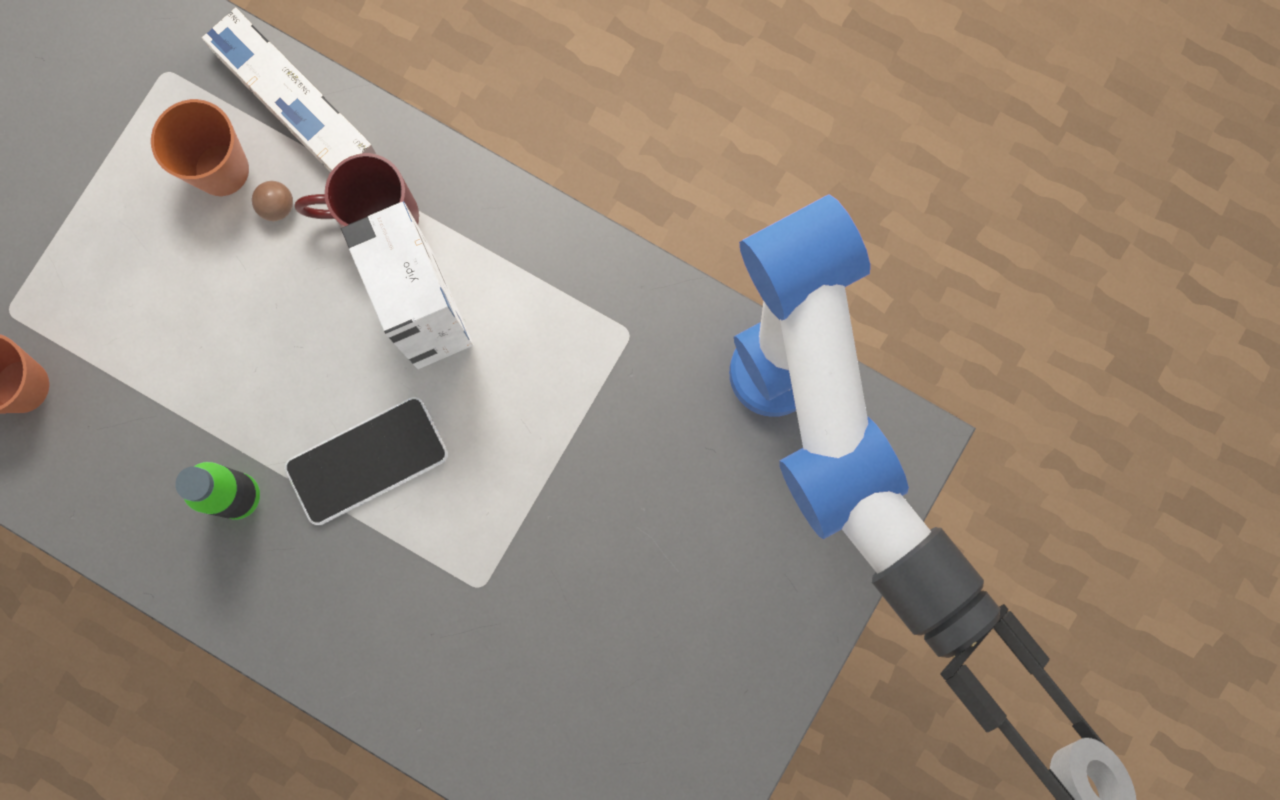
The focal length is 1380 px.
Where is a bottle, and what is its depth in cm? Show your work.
Location: (218, 490)
Opposite edges: (211, 514), (223, 466)
Span in the image = √((223 - 211)² + (514 - 466)²) = 49 px
Actual span ≈ 4.4 cm
Depth = focal length · actual span / span in the image = 1380 · 4.4 / 49 = 123.9 cm
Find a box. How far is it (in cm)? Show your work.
Location: (285, 91)
Opposite edges: (218, 23), (348, 156)
Span in the image = √((348 - 218)² + (156 - 23)²) = 186 px
Actual span ≈ 19.1 cm
Depth = focal length · actual span / span in the image = 1380 · 19.1 / 186 = 141.7 cm
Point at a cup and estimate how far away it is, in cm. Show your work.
Location: (200, 147)
Opposite edges: (156, 120), (248, 168)
Span in the image = √((248 - 156)² + (168 - 120)²) = 104 px
Actual span ≈ 9.5 cm
Depth = focal length · actual span / span in the image = 1380 · 9.5 / 104 = 126.1 cm
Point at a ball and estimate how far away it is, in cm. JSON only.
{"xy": [272, 200], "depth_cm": 134.8}
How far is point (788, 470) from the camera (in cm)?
100.5
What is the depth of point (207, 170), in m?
1.389
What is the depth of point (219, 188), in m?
1.353
